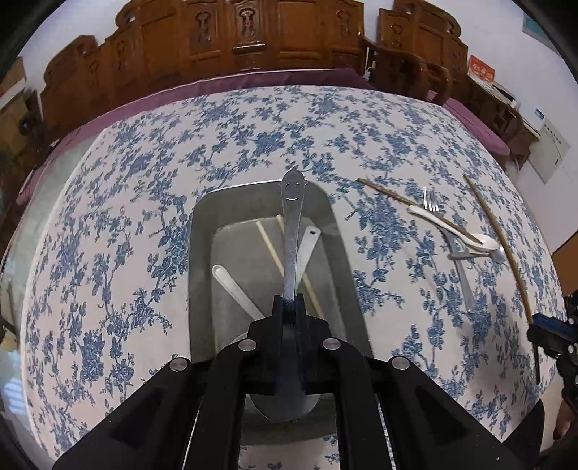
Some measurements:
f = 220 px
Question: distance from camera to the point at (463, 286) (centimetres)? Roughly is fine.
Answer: 21 cm

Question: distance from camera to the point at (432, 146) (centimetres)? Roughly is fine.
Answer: 35 cm

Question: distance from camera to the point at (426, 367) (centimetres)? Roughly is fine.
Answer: 16 cm

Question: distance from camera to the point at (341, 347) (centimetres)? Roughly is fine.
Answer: 8 cm

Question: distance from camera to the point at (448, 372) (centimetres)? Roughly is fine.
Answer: 16 cm

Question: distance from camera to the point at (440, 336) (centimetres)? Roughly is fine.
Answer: 18 cm

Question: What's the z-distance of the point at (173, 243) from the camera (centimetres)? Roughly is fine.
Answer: 23 cm

